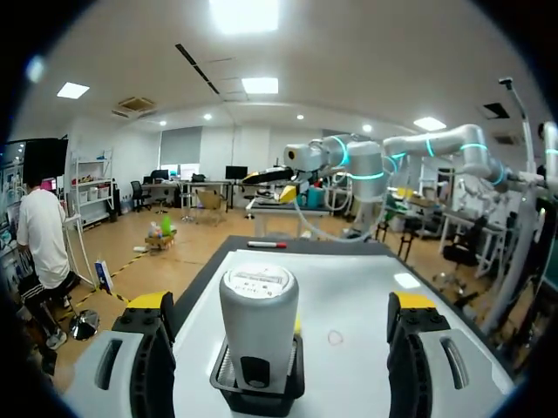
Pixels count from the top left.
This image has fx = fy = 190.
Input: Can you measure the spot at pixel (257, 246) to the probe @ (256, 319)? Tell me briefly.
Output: It comes to 0.58 metres.
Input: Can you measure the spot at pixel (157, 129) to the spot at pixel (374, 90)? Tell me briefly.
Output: It comes to 5.72 metres.
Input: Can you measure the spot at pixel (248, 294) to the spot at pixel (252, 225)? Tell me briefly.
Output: It comes to 3.63 metres.
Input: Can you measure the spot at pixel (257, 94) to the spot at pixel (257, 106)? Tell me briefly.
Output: It comes to 0.53 metres.
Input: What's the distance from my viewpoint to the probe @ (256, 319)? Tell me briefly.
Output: That's 0.09 metres.
